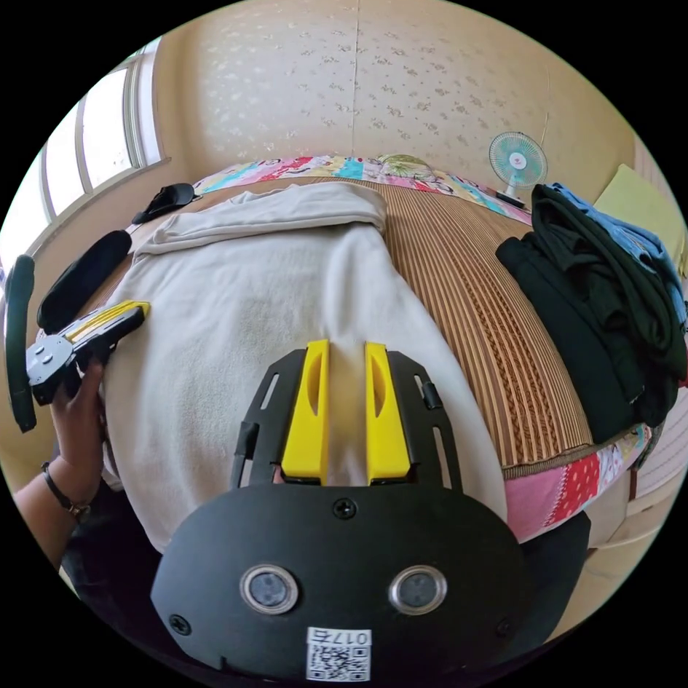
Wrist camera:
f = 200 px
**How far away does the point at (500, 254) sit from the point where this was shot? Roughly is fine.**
33cm or so.

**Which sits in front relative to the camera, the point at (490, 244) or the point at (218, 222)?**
The point at (218, 222) is nearer.

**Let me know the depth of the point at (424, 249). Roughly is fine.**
I'd say 33cm.

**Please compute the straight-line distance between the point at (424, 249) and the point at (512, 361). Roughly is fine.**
24cm

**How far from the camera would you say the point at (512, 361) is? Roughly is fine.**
It's 18cm away.

